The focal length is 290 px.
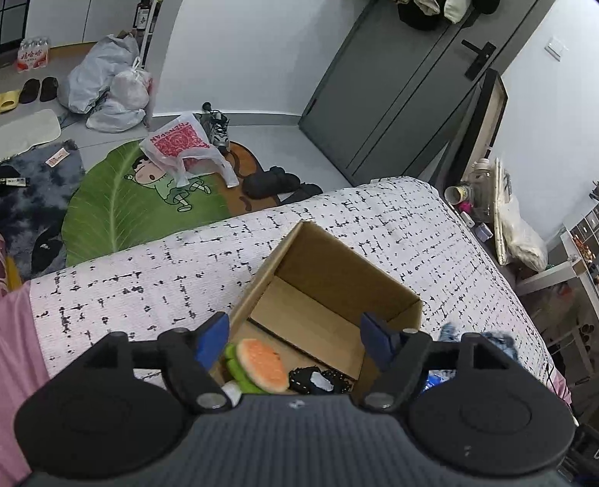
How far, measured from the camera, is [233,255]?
0.320 meters

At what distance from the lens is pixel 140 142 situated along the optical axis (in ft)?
3.177

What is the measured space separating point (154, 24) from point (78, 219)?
0.901 metres

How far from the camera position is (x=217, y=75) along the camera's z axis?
3.481 ft

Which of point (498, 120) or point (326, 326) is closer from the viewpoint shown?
point (326, 326)

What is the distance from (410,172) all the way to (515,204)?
55.2 cm

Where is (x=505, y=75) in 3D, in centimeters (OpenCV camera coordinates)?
(84.7, -69.3, 79.2)

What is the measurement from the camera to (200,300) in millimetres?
269

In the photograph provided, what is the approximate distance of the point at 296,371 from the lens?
26.0 centimetres

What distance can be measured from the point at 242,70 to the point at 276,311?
3.972 feet

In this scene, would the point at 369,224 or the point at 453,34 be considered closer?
the point at 369,224

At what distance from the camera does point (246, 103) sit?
130.2 cm

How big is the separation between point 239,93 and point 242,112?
0.115 metres

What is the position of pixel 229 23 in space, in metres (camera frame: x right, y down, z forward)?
(-0.275, -0.880, 0.867)

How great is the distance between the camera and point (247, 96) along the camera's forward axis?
4.158ft

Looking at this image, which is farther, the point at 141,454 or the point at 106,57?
the point at 106,57

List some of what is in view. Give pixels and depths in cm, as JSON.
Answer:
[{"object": "burger plush", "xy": [258, 366], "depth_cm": 22.1}, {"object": "brown cardboard box", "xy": [347, 269], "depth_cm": 29.0}]

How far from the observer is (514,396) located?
0.145ft
